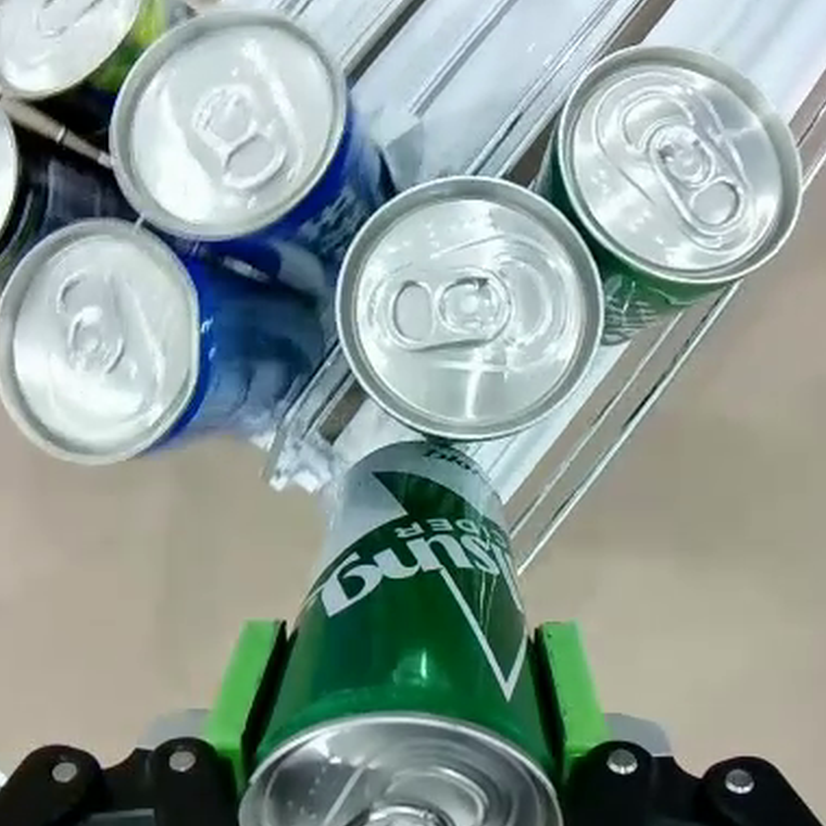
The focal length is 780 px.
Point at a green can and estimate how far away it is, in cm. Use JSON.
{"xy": [403, 794], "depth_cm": 10.1}
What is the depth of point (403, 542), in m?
0.15
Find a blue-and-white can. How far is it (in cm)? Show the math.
Pixel: (131, 348)
Opposite edges: (101, 463), (190, 258)
Size in the image = √((190 − 101)² + (463 − 258)²) = 223 px
True size ≈ 4.8 cm
Depth = focal length × true size / size in the image = 780 × 4.8 / 223 = 16.8 cm
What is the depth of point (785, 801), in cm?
9.1
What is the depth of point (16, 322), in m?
0.16
